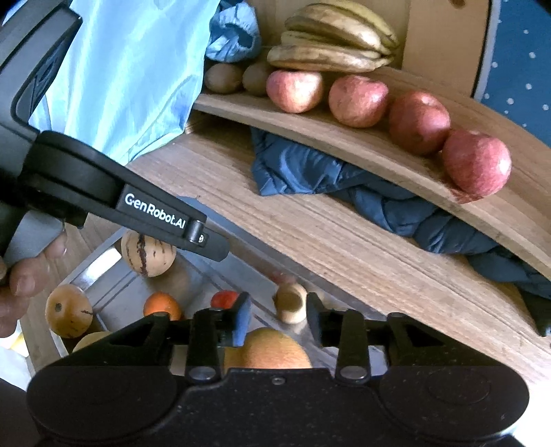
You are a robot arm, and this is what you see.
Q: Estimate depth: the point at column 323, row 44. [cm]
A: The point at column 323, row 44 sits about 22 cm away.
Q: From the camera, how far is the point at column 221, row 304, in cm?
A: Estimated at 18 cm.
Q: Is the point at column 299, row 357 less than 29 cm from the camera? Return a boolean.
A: True
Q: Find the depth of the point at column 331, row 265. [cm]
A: Somewhere near 23 cm.
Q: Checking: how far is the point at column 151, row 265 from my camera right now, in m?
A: 0.19 m.
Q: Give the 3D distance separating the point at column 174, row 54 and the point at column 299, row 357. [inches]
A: It comes to 15 in.
